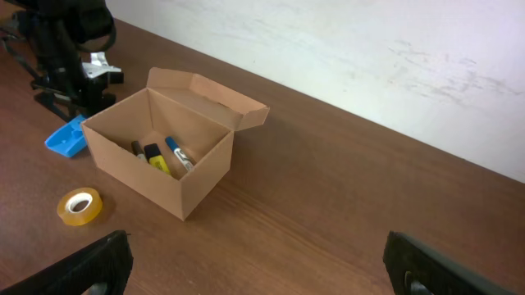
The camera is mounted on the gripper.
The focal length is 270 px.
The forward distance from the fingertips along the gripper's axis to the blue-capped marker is 36.5 centimetres.
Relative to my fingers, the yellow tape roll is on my left.
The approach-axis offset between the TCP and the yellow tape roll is 23.1 centimetres.
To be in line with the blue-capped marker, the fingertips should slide 14.4 centimetres to the left.
